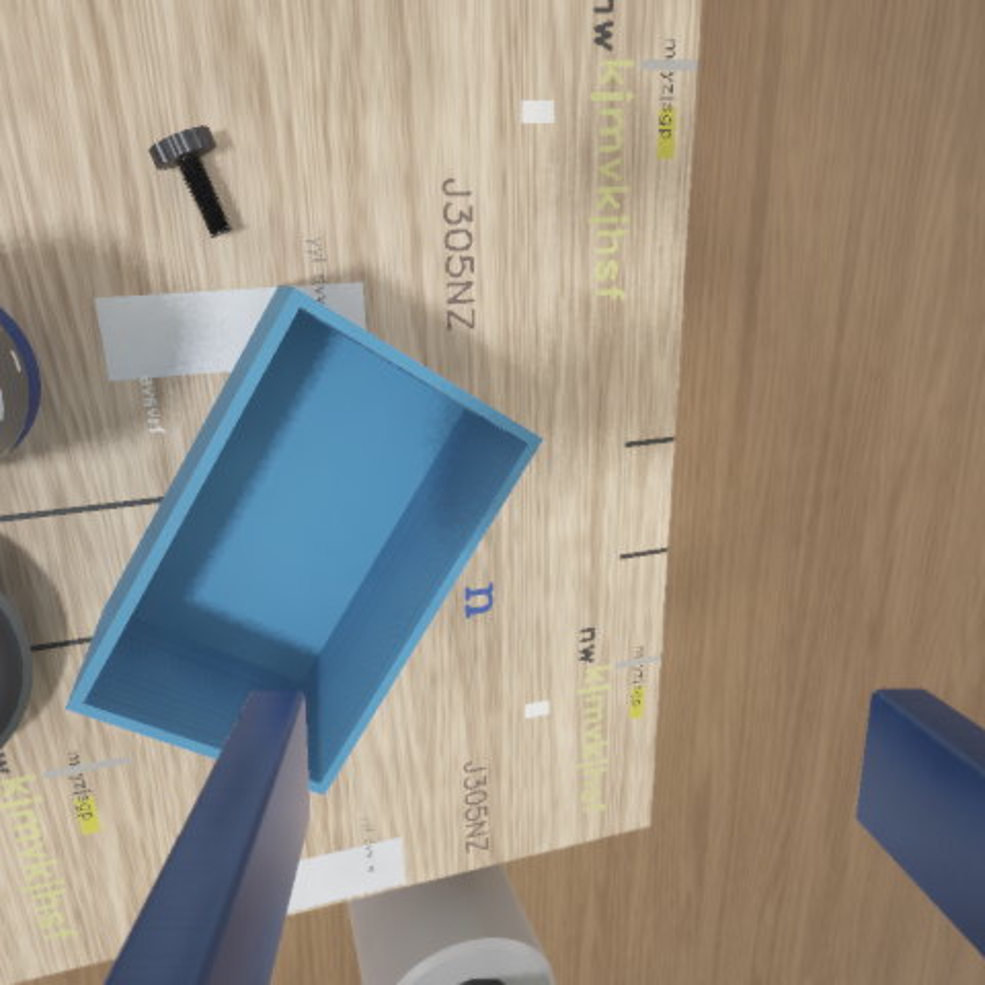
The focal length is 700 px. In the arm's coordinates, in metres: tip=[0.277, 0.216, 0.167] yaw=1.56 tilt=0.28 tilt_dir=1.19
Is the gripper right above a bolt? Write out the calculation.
Bolt: pixel (189, 159)
Spot straight below the gripper: (379, 480)
Gap right in the image: about -0.056 m
Gap up in the image: about 0.107 m
Image right, in the arm's axes = (cos(yaw), sin(yaw)) = (cos(1.56), sin(1.56)) = (0.011, 1.000)
Image up, in the arm's axes = (-sin(yaw), cos(yaw)) = (-1.000, 0.011)
Move = gap right * image right + gap up * image up = -0.056 * (0.011, 1.000) + 0.107 * (-1.000, 0.011) = (-0.108, -0.055) m
New position = tip + move = (0.277, 0.216) + (-0.108, -0.055) = (0.169, 0.161) m
Distance to move = sqrt((-0.108)^2 + (-0.055)^2) = 0.121 m
Lined up (within 0.02 m)? 0.121 >= 0.02, so no
